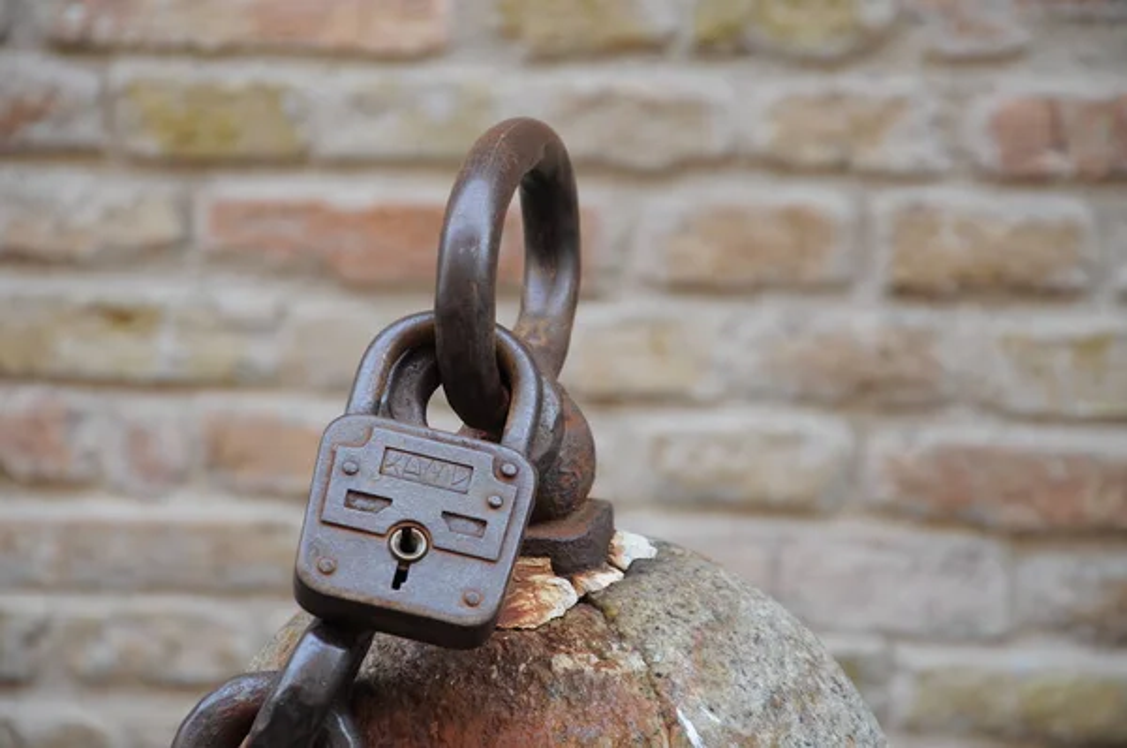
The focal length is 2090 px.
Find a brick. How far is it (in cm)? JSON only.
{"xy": [168, 551], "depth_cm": 157.6}
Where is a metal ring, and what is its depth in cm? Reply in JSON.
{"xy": [479, 265], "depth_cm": 69.3}
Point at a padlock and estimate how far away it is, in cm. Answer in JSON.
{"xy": [416, 508], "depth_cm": 69.2}
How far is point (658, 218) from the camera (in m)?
1.544
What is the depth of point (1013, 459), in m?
1.528
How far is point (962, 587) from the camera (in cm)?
154.0
